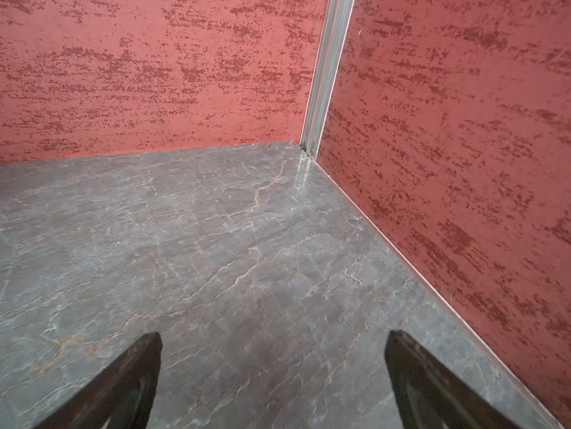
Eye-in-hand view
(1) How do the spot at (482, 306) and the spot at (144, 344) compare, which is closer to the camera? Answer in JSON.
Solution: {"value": "spot at (144, 344)"}
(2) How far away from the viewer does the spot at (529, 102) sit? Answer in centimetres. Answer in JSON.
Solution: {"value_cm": 24.1}
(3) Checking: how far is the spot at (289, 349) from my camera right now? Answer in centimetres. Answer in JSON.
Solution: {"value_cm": 21.7}
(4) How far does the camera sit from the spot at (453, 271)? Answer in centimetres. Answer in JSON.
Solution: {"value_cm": 33.2}
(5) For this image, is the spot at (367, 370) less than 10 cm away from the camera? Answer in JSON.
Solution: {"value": false}
